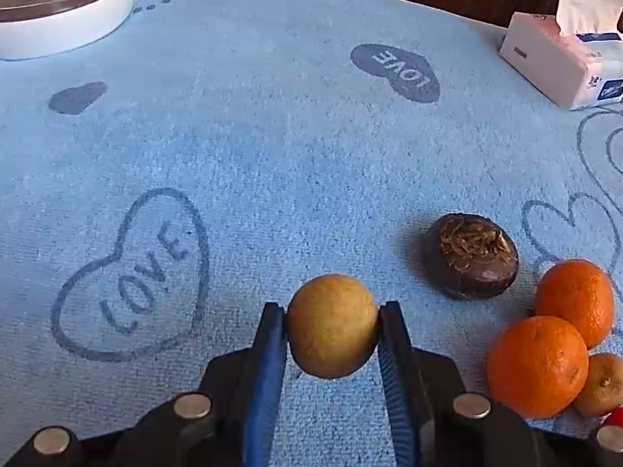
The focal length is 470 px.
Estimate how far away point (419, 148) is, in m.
0.26
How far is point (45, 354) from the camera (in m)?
0.14
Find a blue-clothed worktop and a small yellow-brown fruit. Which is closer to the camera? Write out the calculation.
Blue-clothed worktop: pixel (31, 165), depth ~ 19.0 cm
Small yellow-brown fruit: pixel (334, 337), depth ~ 10.9 cm
Depths: 10.9 < 19.0
Closer to the camera: small yellow-brown fruit
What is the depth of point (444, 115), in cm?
29.2
